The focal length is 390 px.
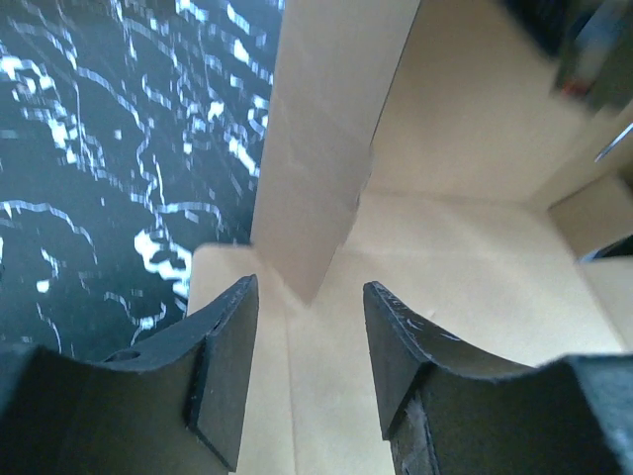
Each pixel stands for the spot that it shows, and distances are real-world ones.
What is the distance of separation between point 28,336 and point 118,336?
0.133ft

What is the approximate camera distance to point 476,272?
0.295m

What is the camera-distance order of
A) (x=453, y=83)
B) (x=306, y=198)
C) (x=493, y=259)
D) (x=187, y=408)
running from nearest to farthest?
(x=187, y=408) → (x=306, y=198) → (x=453, y=83) → (x=493, y=259)

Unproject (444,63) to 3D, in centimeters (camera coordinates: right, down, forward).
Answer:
(7.4, -10.4, 22.4)

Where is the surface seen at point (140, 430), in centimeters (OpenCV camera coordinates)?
(-2.6, 2.7, 5.5)

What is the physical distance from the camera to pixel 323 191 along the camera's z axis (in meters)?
0.174

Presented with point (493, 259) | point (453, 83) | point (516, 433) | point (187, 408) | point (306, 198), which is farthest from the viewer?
point (493, 259)

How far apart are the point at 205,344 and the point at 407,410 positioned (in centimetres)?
4.6

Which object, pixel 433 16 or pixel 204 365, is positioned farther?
pixel 433 16

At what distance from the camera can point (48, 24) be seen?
12.92 inches

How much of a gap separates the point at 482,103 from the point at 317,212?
5.81 inches

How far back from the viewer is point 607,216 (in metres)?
0.320

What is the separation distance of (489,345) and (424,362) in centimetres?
21.8

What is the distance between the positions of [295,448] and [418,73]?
219 mm

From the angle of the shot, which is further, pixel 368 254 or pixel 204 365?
pixel 368 254

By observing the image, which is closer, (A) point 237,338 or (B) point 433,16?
(A) point 237,338

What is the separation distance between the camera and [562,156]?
0.994 feet

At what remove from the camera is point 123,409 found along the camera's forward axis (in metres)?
0.050

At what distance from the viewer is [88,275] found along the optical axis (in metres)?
0.214

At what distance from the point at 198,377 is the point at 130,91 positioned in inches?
11.90

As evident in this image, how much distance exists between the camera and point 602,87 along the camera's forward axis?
0.107m

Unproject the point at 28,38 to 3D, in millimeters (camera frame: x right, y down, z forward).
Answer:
(-236, -165, 311)

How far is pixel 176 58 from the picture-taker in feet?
1.152
